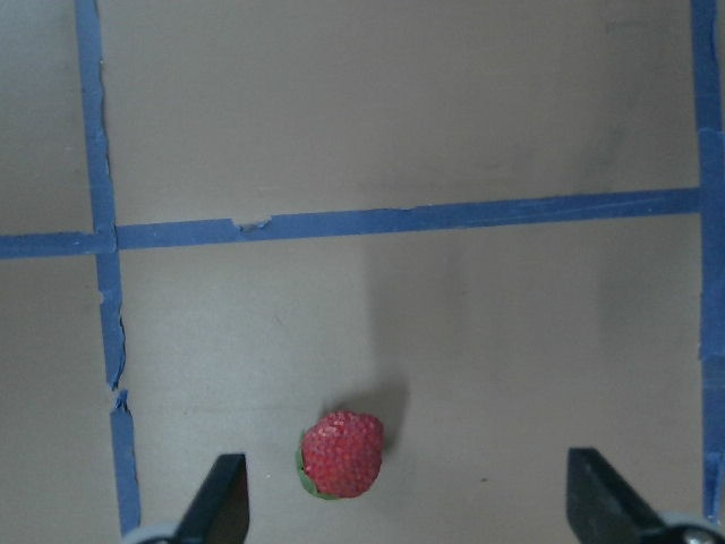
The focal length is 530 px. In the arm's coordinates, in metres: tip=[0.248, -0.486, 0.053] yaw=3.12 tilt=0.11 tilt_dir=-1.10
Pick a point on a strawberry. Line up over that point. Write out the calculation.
Strawberry: pixel (341, 450)
Spot straight below the gripper: (403, 412)
Error right in the image: about -0.023 m
Error up in the image: about -0.006 m
Image right, in the arm's axes = (cos(yaw), sin(yaw)) = (cos(3.12), sin(3.12)) = (-1.000, 0.022)
Image up, in the arm's axes = (-sin(yaw), cos(yaw)) = (-0.022, -1.000)
Move = error right * image right + error up * image up = -0.023 * (-1.000, 0.022) + (-0.006) * (-0.022, -1.000) = (0.023, 0.005) m
New position = tip + move = (0.248, -0.486) + (0.023, 0.005) = (0.271, -0.481) m
Distance to move = sqrt(0.023^2 + 0.005^2) = 0.024 m
Lined up already (within 0.02 m)? 0.024 >= 0.02, so no
